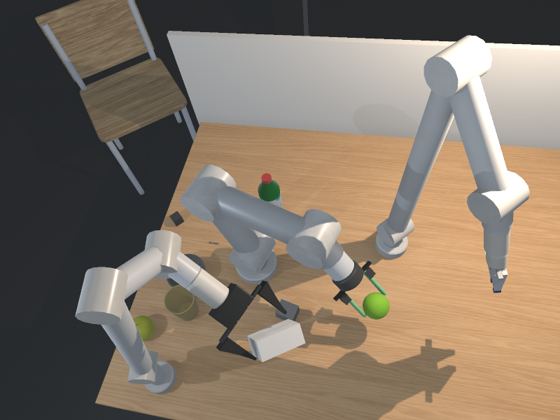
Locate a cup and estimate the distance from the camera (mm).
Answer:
(181, 303), 1282 mm

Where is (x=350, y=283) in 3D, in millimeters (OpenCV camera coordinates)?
(172, 181, 1046)

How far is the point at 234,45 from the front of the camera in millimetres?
1347

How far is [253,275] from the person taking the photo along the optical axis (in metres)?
1.256

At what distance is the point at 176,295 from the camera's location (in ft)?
4.090

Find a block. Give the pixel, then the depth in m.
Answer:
[276, 339], 0.818 m

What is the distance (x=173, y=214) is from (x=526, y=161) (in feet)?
3.968

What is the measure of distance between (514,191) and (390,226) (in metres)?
0.451

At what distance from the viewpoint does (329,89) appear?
1.428m

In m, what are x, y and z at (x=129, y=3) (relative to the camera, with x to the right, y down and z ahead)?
(-0.682, -0.939, 1.939)

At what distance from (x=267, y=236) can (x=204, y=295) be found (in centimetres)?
46.3

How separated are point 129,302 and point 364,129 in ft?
4.341

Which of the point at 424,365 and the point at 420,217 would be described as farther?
the point at 420,217

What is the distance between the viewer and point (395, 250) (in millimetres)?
1287

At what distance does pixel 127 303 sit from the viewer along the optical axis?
2003 millimetres

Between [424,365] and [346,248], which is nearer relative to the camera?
[424,365]

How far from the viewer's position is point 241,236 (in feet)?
3.779

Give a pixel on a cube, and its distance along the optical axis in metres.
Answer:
[176,218], 1.424 metres

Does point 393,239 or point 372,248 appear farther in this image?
point 372,248

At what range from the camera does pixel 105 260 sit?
84.16 inches
